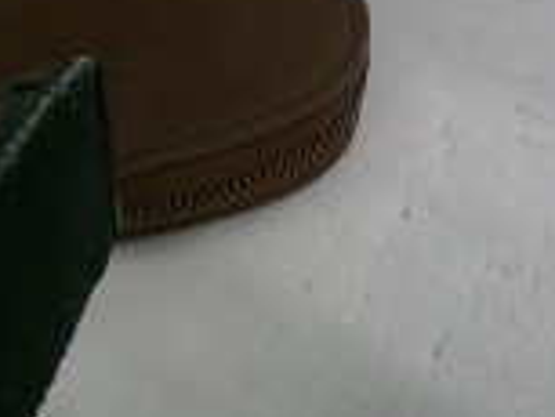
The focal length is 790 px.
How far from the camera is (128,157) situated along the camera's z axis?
0.493 feet

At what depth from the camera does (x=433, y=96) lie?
0.629ft

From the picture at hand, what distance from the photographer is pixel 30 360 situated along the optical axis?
0.282ft

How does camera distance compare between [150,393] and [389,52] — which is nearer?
[150,393]

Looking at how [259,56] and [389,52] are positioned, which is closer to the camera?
[259,56]

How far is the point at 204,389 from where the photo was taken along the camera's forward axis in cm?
15.0

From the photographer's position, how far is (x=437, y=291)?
0.16 meters

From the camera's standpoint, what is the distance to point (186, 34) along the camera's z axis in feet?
0.55

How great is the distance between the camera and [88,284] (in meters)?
0.10

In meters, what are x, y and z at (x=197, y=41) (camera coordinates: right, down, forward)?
(-0.017, -0.036, 0.167)

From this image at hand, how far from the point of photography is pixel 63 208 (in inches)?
3.72

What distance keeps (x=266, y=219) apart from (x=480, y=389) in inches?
2.24

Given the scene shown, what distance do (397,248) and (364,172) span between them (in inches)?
0.86

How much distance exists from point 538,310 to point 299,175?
2.19 inches

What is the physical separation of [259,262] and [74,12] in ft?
0.23

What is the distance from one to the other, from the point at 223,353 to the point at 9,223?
0.08m

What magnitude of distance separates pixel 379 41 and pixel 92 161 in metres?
0.12

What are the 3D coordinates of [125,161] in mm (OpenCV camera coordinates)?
(-28, -9, 150)

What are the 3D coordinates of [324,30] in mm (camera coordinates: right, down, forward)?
(10, -38, 167)

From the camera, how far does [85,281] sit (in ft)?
0.33

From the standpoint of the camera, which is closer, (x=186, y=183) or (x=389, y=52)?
(x=186, y=183)
